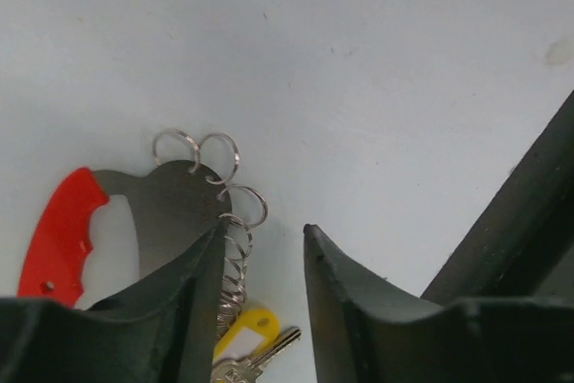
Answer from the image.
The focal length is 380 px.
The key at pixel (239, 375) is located 8.3cm from the end effector's fingertips.
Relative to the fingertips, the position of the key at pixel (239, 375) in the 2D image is lower.
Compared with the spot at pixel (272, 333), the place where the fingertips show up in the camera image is higher.
